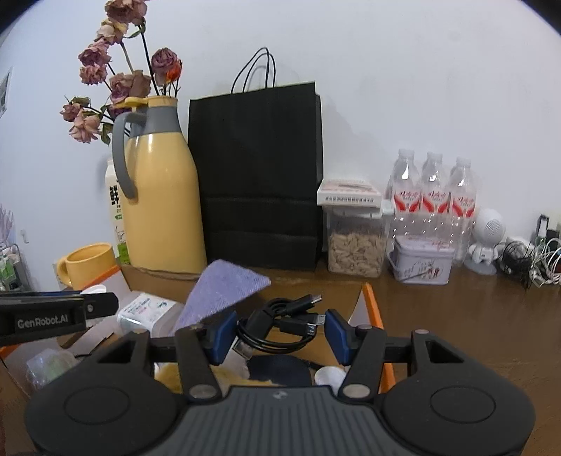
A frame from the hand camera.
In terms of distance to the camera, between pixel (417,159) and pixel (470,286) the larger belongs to pixel (417,159).
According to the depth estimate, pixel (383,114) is 43.9 cm from the camera.
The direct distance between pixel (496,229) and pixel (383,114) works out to 32.7 cm.
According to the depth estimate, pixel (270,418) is 4.7 cm from the camera.
